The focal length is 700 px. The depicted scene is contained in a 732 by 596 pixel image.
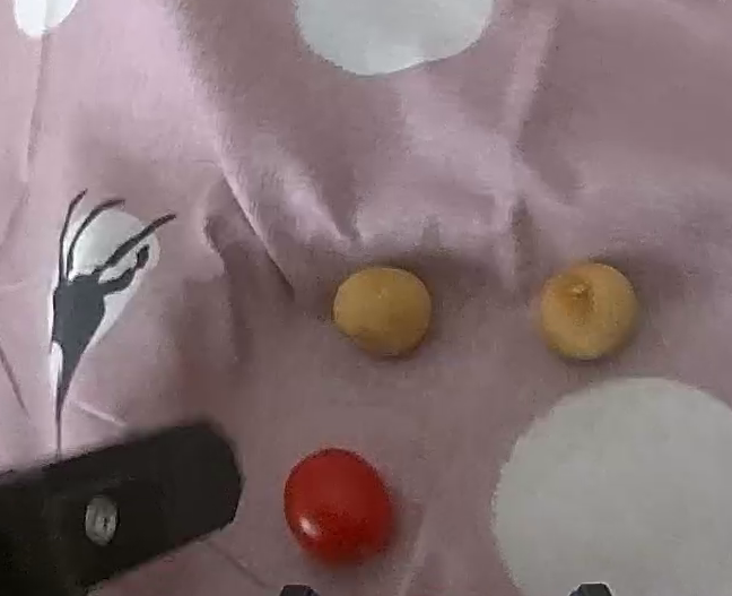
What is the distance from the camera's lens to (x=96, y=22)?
273mm

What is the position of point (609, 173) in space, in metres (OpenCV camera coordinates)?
(0.064, -0.035, 0.179)

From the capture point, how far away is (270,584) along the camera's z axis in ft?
0.54

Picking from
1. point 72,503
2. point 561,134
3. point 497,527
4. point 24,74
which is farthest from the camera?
point 24,74

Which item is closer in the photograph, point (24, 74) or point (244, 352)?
point (244, 352)

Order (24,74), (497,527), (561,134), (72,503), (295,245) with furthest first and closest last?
(24,74) → (295,245) → (561,134) → (497,527) → (72,503)

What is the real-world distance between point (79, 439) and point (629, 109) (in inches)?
7.31

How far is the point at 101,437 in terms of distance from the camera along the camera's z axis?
0.573 ft

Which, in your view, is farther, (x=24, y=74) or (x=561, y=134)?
(x=24, y=74)

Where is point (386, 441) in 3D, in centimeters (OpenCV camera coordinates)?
(0.5, 3.9, 18.5)

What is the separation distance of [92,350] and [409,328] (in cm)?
9.4

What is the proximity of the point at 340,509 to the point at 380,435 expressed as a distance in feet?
0.11

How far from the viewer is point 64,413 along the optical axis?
0.19 m

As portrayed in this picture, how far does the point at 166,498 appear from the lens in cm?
10.2

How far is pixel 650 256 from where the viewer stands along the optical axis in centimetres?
17.8

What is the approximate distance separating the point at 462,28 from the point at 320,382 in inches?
4.99

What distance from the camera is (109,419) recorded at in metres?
0.18

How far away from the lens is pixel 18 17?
0.981 ft

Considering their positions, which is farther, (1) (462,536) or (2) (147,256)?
(2) (147,256)

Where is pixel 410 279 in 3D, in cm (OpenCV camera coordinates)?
(1.3, -0.5, 19.8)

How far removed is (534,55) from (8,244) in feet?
0.76

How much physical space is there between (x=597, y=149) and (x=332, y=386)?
0.10 meters

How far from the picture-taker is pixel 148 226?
234mm
